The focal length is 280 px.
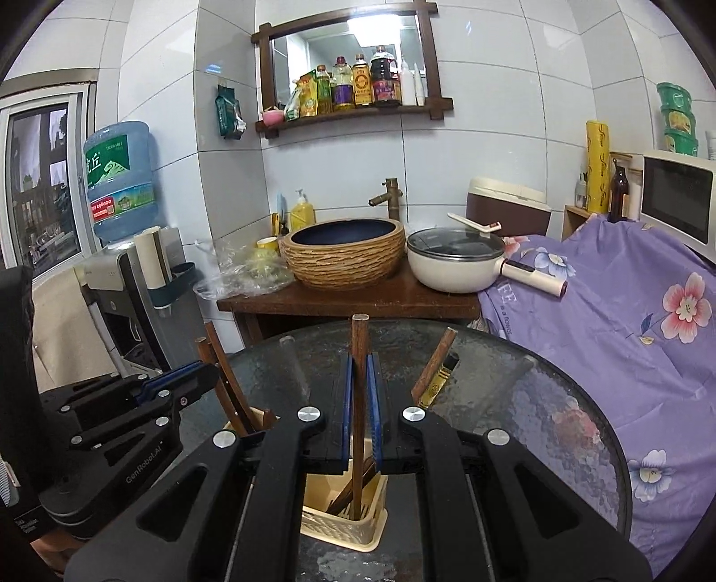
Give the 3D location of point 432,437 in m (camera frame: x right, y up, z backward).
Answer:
(0.021, -0.041, -0.066)

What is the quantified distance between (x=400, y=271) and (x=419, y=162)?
0.440m

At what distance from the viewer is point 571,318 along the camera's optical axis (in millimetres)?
500

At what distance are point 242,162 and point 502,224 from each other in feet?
3.110

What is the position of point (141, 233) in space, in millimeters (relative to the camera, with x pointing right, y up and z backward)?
(-657, 171, -636)

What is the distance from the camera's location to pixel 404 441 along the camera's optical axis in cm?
7.0

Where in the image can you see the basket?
(345, 528)

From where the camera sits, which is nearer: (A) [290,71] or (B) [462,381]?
(B) [462,381]

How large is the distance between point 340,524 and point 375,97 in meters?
1.043

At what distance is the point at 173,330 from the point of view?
0.795m

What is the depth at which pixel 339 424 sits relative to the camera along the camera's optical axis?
0.077 metres

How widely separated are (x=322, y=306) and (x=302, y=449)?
679 millimetres

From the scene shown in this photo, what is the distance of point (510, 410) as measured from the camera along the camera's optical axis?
35.3cm

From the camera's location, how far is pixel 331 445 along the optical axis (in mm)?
69

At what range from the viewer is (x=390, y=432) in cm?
7.3

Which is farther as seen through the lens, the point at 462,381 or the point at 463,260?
the point at 463,260

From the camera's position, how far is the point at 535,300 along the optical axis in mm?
576

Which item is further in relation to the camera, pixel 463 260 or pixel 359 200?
pixel 359 200
